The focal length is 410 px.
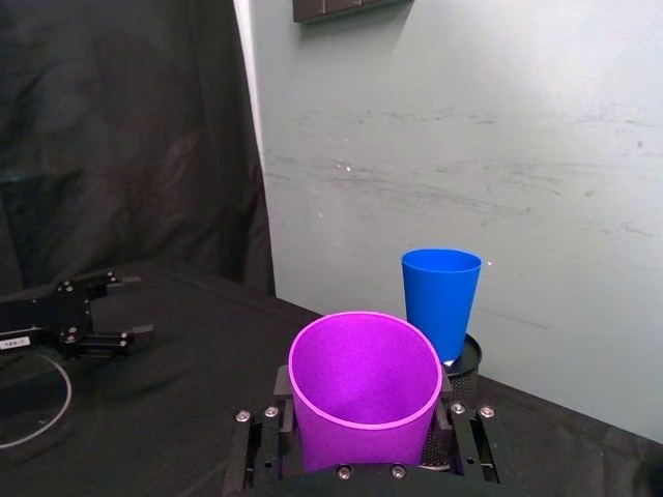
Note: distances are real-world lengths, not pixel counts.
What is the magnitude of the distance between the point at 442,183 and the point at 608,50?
0.299 metres

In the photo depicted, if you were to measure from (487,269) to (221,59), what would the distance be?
739 mm

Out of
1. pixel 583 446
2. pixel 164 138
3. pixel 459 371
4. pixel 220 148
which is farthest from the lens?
pixel 220 148

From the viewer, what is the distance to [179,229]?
94.3cm

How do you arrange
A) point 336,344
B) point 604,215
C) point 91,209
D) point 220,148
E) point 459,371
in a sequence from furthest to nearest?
1. point 220,148
2. point 91,209
3. point 604,215
4. point 459,371
5. point 336,344

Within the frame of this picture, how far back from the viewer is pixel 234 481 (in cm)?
11.7

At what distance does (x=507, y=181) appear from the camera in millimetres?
658

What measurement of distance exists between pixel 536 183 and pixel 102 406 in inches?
25.77

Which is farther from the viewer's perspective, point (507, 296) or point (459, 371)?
point (507, 296)

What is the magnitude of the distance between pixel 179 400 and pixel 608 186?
0.620 meters

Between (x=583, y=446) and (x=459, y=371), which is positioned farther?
(x=583, y=446)

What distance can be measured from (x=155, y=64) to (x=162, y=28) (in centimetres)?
7.3

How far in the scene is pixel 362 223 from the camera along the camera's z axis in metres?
0.892

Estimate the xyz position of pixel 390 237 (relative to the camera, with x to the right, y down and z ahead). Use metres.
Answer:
(0.123, -0.024, 0.850)

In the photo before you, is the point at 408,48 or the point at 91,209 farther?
the point at 91,209

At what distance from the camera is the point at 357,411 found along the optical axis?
0.173 metres

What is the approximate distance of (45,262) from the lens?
2.492 feet

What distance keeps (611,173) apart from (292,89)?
2.168 ft

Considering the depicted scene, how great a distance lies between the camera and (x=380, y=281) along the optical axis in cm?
89.5

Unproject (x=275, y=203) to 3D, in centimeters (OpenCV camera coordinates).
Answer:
(-14.8, -12.1, 107.8)

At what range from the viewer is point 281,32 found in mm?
913

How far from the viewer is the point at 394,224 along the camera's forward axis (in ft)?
2.734

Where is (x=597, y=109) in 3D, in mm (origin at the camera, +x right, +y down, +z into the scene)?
(364, -192, 553)
